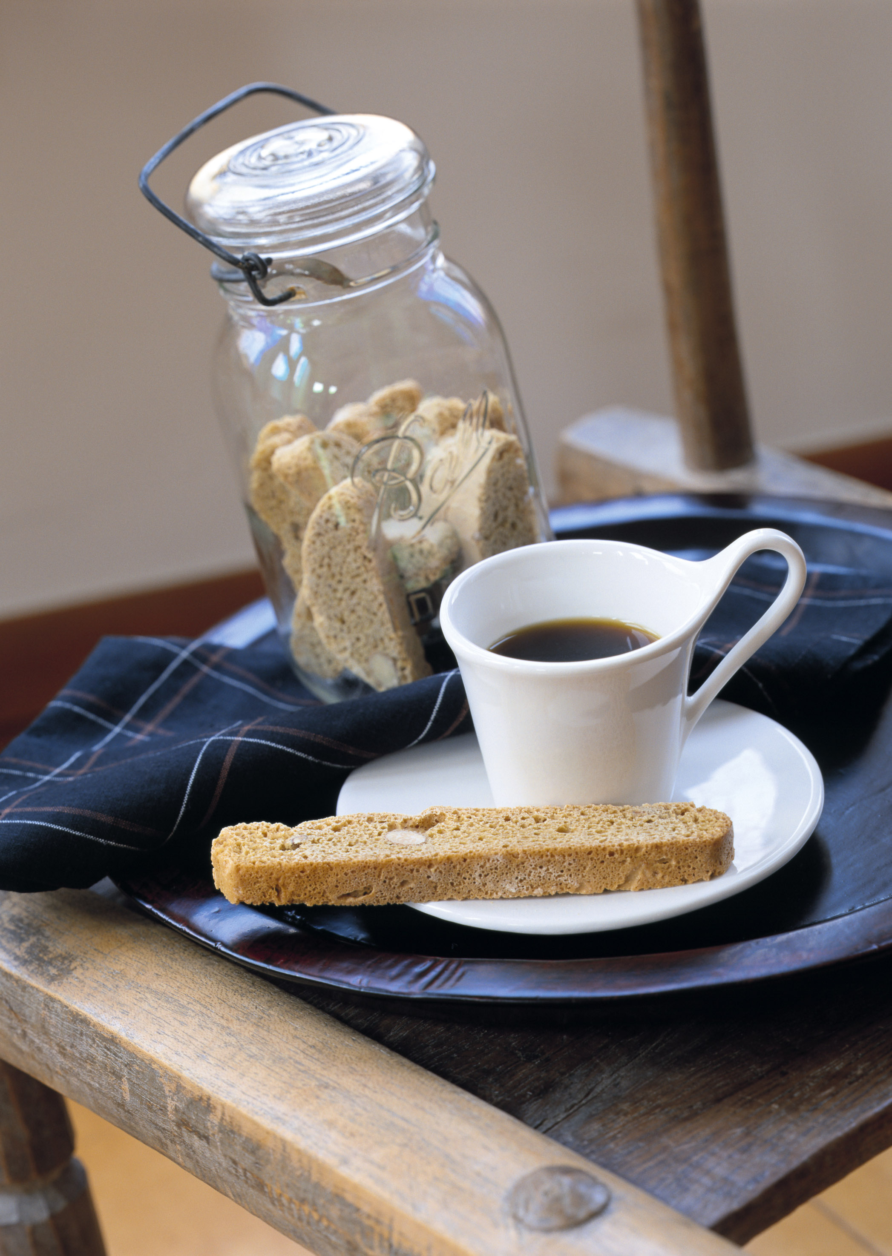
**From this vantage point, how far off is the white coffee cup in cm?**
Maybe 53.1 centimeters.

**Is the point at <104, 714> further back in the scene than the white saucer? Answer yes or no.**
yes

**Give me the depth of the glass jar lid. In cm, please.**
61.3 centimeters, roughly.

**How far apart are the glass jar at <362, 396> and the white coffee cup at <596, 696> in real space, point to point in cm?**
Close to 17.4 centimeters.

